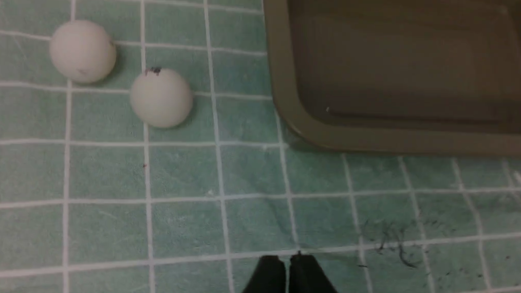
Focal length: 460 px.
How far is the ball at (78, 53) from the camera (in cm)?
28.7
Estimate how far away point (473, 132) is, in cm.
39.3
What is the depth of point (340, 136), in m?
0.25
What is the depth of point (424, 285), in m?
0.33
